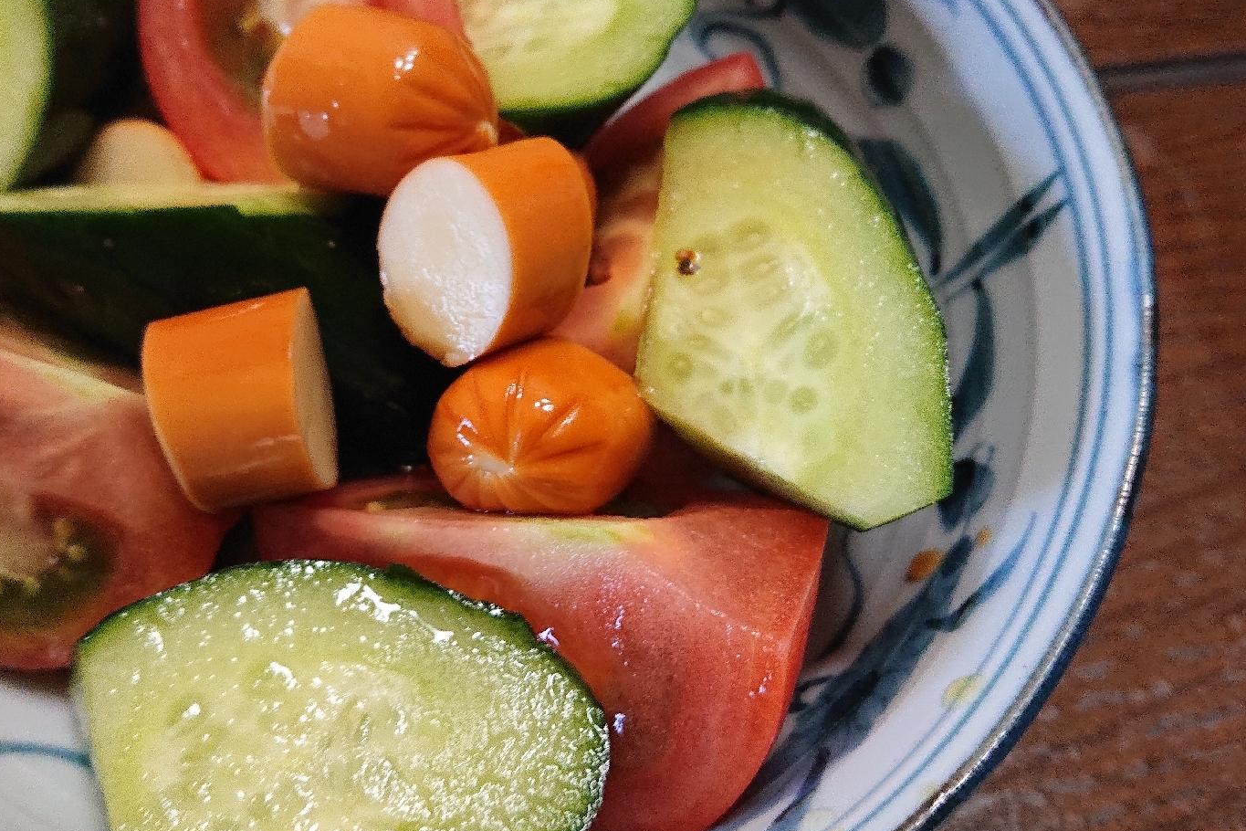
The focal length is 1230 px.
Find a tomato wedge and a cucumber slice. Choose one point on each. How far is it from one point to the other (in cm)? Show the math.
Tomato wedge: pixel (615, 622), depth ≈ 11.8 cm
Cucumber slice: pixel (222, 267), depth ≈ 12.6 cm
Offset in the image plane ≈ 5.2 cm
Depth offset = 12.6 - 11.8 = 0.8 cm
Straight-line distance = √(offset in the image plane² + depth offset²) = √(5.2² + 0.8²) = 5.3 cm
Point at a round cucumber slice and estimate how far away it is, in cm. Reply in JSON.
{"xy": [792, 314], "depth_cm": 12.2}
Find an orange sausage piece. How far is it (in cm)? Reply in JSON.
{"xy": [371, 99], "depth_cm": 12.4}
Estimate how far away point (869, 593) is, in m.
0.132
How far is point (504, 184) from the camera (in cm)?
12.1
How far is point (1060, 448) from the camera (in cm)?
12.2
